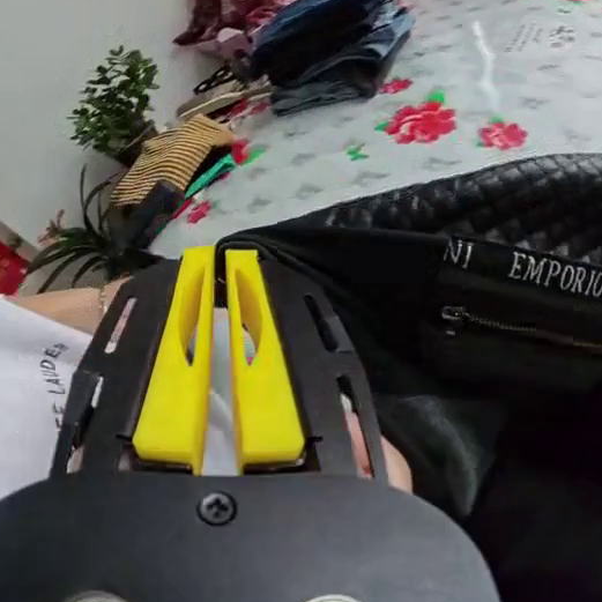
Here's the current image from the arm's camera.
(1) Ranking the point at column 20, row 104 and the point at column 324, row 377 by distance from the camera, which comes out farther? Reply in plain English.
Solution: Depth comparison of the point at column 20, row 104 and the point at column 324, row 377: the farther is the point at column 20, row 104.
(2) Say whether the point at column 299, row 334 is located less than 2 inches from the camera that shot this. Return a boolean.
Solution: false
(3) Tell me the distance from the viewpoint to the point at column 135, row 363. Report lengths in inches. A rough figure will do. Reply in plain English.
Solution: From the lens, the point at column 135, row 363 is about 3 inches away.
(4) Out of the point at column 298, row 421 and the point at column 306, row 104, which one is the farther away? Reply in plain English.
Solution: When the point at column 298, row 421 and the point at column 306, row 104 are compared by camera distance, the farther is the point at column 306, row 104.
(5) Next, the distance between the point at column 299, row 334 and the point at column 20, row 104. Report lengths in inches. A rough figure will do. Reply in plain English.
Solution: As the crow flies, the point at column 299, row 334 to the point at column 20, row 104 is 64 inches.
(6) How far apart, point to point, are the point at column 324, row 377 and the point at column 135, row 363? Report lengths in inches. A rough figure will do. Reply in plain English.
Solution: The segment joining the point at column 324, row 377 and the point at column 135, row 363 has a length of 2 inches.
